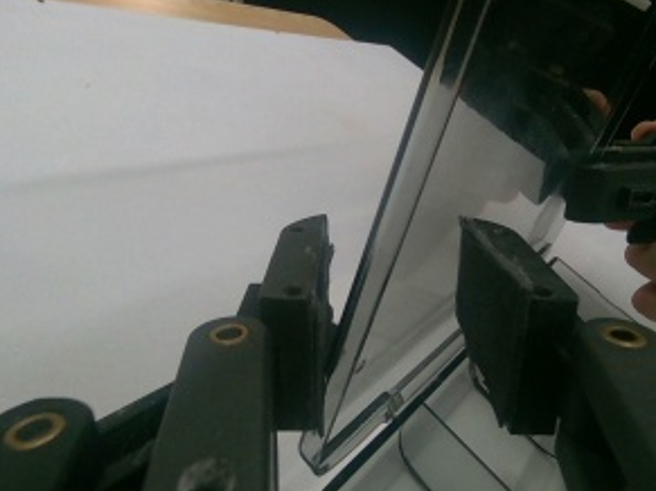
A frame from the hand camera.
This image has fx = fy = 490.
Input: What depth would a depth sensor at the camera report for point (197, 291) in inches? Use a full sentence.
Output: The depth of point (197, 291) is 7.1 inches.
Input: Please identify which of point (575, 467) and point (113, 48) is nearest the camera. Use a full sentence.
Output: Of point (575, 467) and point (113, 48), nearest the camera position is point (575, 467).
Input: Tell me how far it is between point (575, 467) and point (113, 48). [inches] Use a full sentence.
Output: The 3D distance between point (575, 467) and point (113, 48) comes to 12.4 inches.
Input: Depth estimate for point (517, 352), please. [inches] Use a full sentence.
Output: The distance from the camera to point (517, 352) comes out to 3.0 inches.
